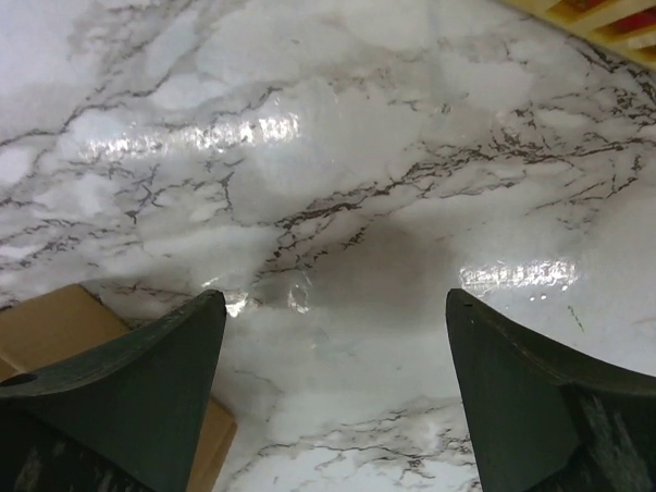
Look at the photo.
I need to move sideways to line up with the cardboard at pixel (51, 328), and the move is 10 cm left.
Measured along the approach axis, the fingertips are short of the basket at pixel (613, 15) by 3 cm.
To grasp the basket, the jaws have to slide right.
